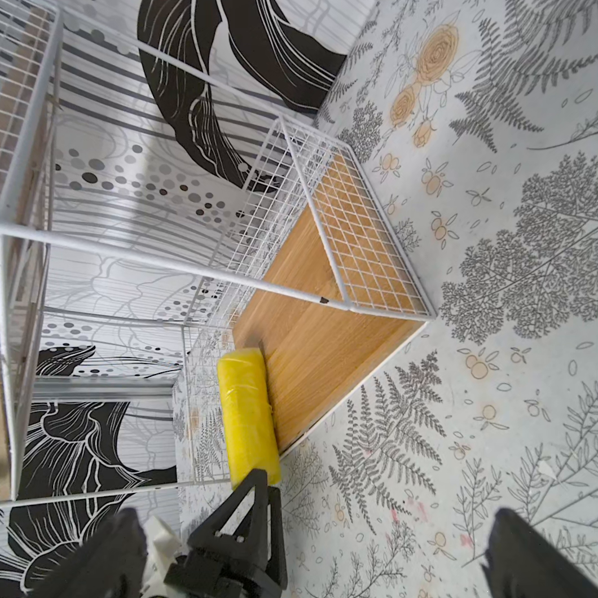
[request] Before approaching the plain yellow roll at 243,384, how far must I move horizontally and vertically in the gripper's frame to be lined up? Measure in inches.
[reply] left by 3.2 inches / down by 6.5 inches
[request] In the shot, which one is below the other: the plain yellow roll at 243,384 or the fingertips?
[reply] the fingertips
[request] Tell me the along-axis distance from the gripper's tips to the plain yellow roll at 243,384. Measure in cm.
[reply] 27.7 centimetres
